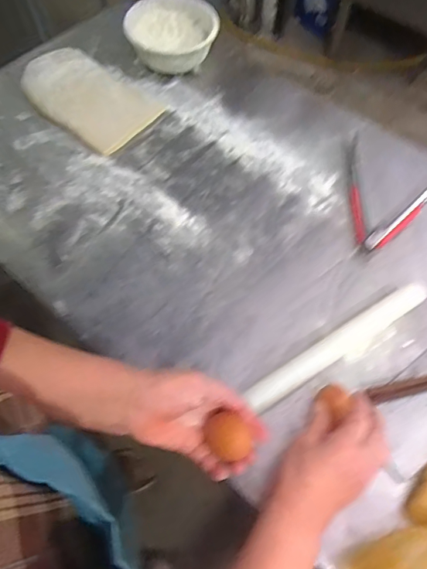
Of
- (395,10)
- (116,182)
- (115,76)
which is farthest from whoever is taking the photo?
(395,10)

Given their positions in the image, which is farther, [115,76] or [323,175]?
[115,76]

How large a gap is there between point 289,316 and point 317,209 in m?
0.19

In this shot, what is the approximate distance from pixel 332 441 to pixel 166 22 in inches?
31.04

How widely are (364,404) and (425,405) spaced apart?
5.17 inches

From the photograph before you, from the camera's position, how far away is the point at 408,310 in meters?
0.57

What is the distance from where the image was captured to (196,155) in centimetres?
71.0

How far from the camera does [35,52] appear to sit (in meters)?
0.79

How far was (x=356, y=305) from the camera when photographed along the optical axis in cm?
58.6

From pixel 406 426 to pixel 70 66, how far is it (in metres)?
0.77

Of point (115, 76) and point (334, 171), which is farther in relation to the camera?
point (115, 76)

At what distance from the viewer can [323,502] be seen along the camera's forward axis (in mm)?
381

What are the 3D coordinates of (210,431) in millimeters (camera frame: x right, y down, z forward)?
(-3, 140, 420)

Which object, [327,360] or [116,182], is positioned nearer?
[327,360]

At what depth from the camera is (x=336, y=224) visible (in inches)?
25.45

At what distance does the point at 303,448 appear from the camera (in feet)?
1.36

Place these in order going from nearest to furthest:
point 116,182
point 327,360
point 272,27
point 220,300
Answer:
point 327,360
point 220,300
point 116,182
point 272,27

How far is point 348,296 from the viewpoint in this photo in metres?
0.59

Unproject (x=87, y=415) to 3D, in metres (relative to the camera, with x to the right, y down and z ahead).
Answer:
(-0.109, 0.113, 0.384)

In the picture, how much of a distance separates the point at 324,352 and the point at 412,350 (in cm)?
12.1

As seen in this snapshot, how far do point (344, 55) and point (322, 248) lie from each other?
1616 millimetres

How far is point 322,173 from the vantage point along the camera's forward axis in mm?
692

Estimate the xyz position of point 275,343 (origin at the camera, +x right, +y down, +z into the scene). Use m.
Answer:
(0.082, 0.076, 0.564)
